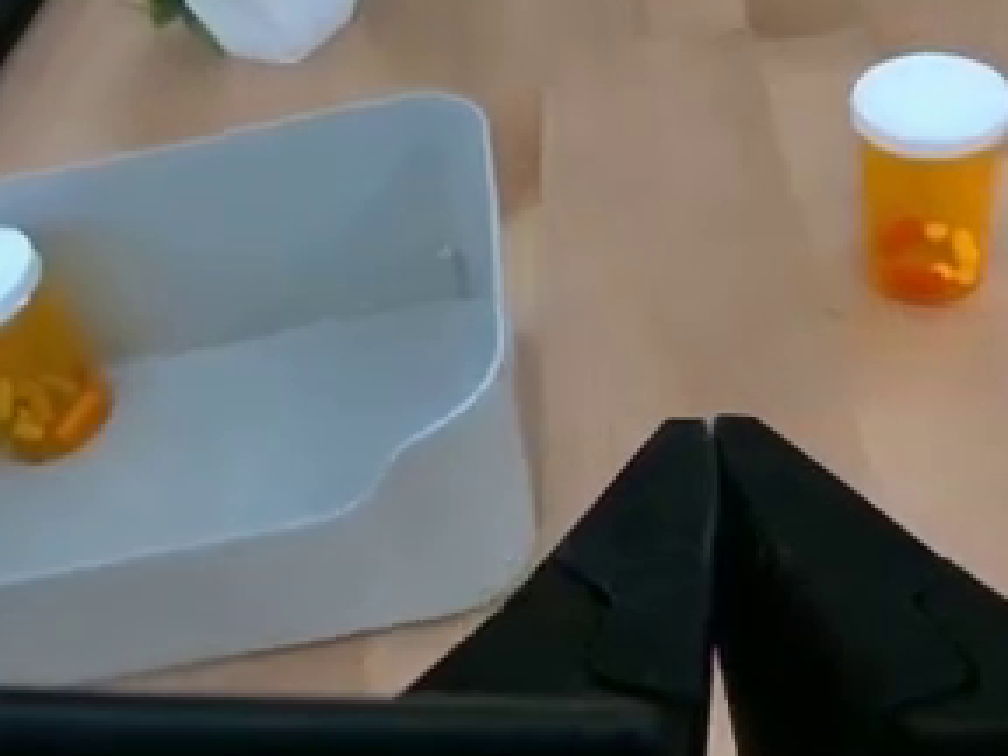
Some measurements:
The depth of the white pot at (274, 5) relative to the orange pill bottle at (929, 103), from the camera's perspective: farther.
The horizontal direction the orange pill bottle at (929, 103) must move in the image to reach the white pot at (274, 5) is left.
